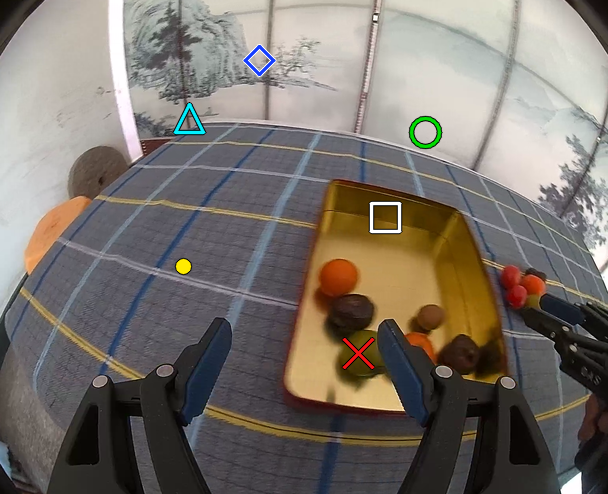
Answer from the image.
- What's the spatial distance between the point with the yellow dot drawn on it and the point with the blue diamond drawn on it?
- 1.071 m.
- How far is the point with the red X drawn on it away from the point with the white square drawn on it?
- 0.192 m.
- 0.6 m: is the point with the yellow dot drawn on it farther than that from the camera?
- Nope.
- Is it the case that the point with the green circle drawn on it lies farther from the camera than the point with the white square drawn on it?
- Yep.
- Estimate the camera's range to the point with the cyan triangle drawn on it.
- 1.127 m.
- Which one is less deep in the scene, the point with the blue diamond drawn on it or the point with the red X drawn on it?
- The point with the red X drawn on it.
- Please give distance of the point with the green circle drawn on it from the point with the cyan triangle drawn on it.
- 1.194 m.
